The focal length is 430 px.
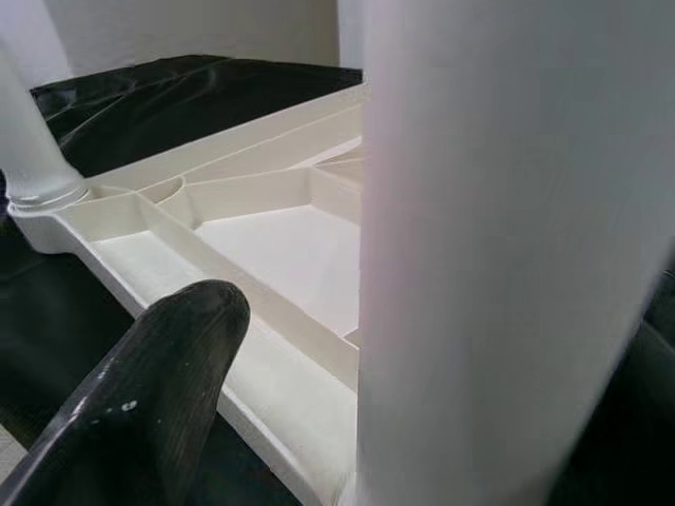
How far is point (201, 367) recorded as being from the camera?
0.073m

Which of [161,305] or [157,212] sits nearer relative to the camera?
[161,305]

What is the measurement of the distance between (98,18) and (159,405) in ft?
3.207

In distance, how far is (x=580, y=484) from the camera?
60 mm

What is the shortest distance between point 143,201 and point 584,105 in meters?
0.245

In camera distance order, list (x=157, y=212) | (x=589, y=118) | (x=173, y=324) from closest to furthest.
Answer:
1. (x=589, y=118)
2. (x=173, y=324)
3. (x=157, y=212)

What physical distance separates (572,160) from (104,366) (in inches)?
2.71

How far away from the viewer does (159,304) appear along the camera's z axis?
0.077 m

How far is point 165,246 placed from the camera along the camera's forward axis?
24.5cm

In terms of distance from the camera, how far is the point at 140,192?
253 mm

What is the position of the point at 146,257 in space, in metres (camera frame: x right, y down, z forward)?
(-0.106, 0.006, 0.236)

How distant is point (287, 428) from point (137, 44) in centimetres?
92.0

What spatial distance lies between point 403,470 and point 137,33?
3.207 ft

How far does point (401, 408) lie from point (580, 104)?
49 mm

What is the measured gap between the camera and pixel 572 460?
0.203 feet

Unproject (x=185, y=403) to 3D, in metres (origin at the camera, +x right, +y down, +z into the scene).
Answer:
(-0.024, 0.025, 0.068)

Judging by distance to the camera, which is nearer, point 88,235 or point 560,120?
point 560,120

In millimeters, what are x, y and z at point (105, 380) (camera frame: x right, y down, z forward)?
(-33, 19, 60)

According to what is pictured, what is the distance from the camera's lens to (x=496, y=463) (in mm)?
62

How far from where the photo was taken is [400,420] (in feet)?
0.223

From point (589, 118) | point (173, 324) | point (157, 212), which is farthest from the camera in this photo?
point (157, 212)

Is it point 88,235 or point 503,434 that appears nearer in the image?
point 503,434

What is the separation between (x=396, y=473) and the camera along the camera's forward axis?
73 millimetres
